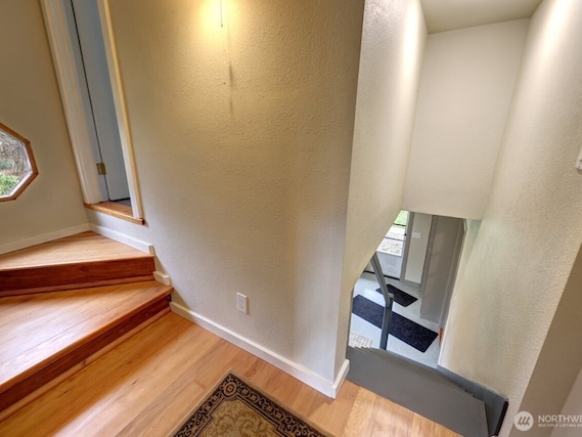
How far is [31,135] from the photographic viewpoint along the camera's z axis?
1940 millimetres

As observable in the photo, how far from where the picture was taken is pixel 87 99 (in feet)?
7.02

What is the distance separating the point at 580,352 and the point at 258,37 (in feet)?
5.50

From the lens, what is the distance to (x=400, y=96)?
5.50 feet

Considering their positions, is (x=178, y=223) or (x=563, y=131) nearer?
(x=563, y=131)

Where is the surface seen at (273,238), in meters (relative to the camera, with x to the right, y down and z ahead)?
(-0.09, 0.10, 1.29)

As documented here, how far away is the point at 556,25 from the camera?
138 centimetres

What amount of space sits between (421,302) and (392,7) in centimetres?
466

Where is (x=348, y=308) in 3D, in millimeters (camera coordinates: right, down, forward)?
(306, 488, 1411)

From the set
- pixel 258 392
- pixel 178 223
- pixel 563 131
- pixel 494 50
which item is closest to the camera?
pixel 563 131

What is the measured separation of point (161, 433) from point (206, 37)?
6.02 feet

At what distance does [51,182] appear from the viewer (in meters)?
2.11

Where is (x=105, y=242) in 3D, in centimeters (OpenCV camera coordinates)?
(-160, 20, 217)

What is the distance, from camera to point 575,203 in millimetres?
937

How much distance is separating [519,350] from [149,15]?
238cm

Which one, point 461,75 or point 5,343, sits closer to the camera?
point 5,343

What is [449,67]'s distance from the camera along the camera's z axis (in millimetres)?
2233

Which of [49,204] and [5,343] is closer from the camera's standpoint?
[5,343]

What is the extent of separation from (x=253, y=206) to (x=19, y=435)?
4.83ft

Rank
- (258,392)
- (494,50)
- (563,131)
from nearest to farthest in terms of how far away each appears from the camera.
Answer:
1. (563,131)
2. (258,392)
3. (494,50)

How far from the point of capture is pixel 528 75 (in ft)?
5.73

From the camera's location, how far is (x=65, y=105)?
2040 millimetres

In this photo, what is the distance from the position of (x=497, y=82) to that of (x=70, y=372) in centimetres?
354
